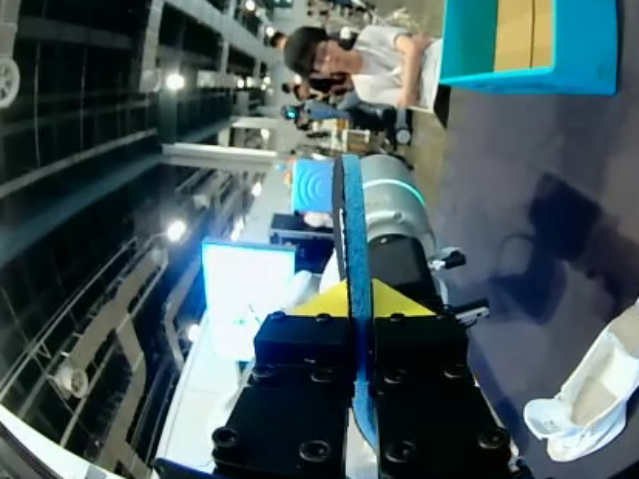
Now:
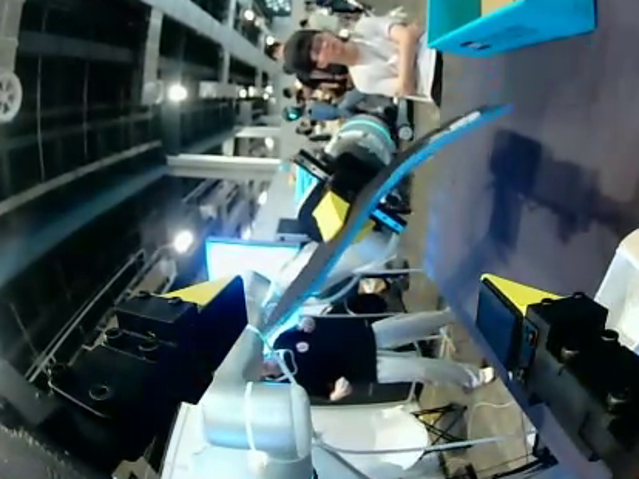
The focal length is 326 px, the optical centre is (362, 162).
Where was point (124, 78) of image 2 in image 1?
[122, 64]
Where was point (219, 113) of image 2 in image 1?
[217, 103]
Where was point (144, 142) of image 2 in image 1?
[140, 130]
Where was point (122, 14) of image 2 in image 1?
[123, 1]
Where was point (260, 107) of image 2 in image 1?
[257, 97]
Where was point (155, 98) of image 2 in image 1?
[152, 86]
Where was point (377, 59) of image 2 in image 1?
[381, 69]
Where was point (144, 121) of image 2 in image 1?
[140, 108]
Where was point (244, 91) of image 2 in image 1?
[242, 82]
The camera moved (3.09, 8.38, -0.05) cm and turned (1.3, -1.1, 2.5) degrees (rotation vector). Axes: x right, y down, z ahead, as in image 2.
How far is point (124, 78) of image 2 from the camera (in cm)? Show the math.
In image 1: (122, 64)
Lens distortion: too large to triangulate
Estimated depth ≈ 432.1 cm
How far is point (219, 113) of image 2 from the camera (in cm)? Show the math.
In image 1: (217, 103)
Lens distortion: too large to triangulate
Estimated depth ≈ 708.9 cm
